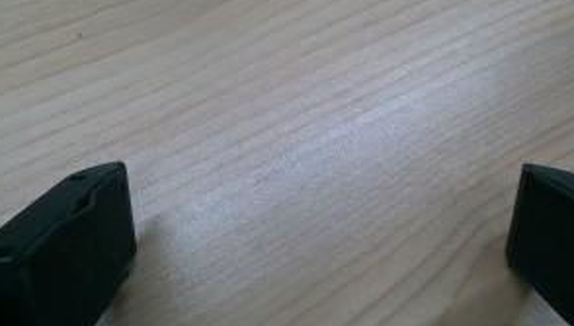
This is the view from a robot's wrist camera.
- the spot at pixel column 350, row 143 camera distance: 4.5 inches
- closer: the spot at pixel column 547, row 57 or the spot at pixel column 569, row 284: the spot at pixel column 569, row 284
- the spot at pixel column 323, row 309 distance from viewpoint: 3.7 inches
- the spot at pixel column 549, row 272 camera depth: 3.1 inches
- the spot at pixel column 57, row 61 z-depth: 4.9 inches
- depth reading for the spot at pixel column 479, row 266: 3.9 inches
